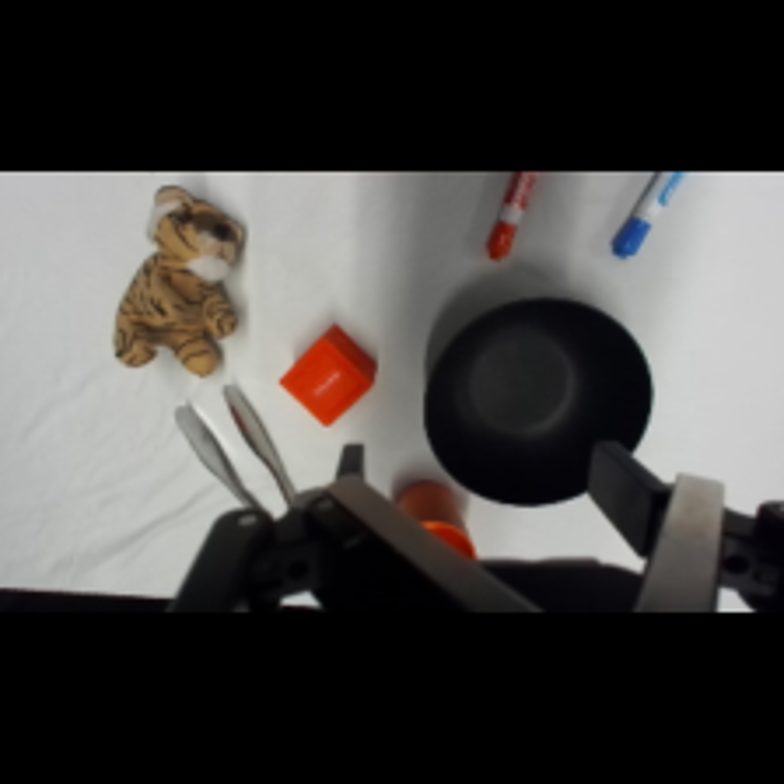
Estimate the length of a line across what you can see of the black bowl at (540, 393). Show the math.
True size ≈ 17.4 cm
Edge pixels: (458, 479), (614, 323)
Size in pixels = √((614 - 458)² + (479 - 323)²) = 221 px
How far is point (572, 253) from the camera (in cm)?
35.4
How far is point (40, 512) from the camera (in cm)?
46.1
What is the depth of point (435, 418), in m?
0.364
